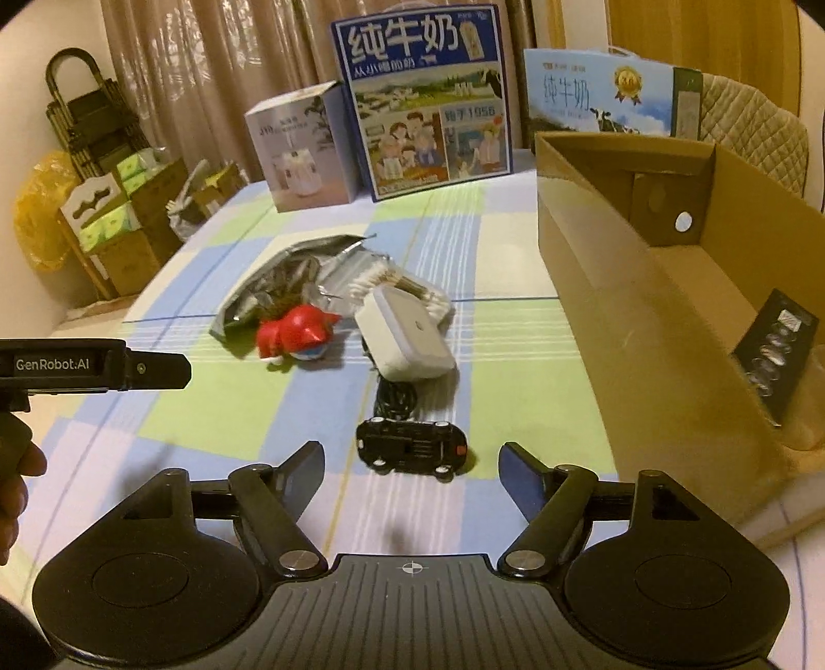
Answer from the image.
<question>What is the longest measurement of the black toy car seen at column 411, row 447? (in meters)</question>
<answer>Maybe 0.07 meters.</answer>
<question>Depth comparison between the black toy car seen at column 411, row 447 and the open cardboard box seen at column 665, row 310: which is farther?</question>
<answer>It would be the black toy car.</answer>
